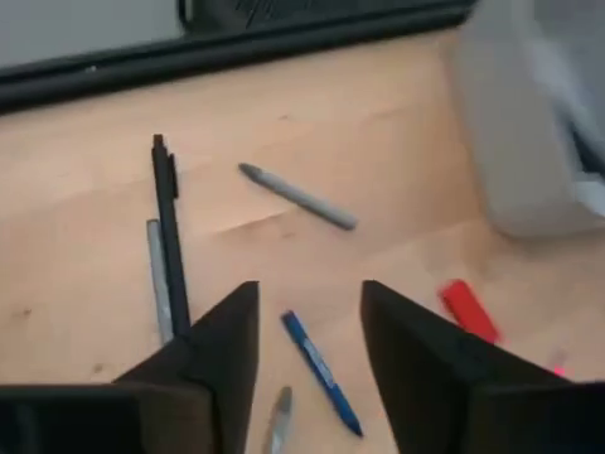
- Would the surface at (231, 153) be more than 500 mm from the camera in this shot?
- no
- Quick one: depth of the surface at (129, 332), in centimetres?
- 23.0 cm
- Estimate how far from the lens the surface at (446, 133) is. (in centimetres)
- 32.9 cm
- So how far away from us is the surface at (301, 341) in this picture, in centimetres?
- 25.2 cm
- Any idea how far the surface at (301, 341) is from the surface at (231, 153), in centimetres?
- 13.2 cm
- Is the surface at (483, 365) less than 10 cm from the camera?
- yes
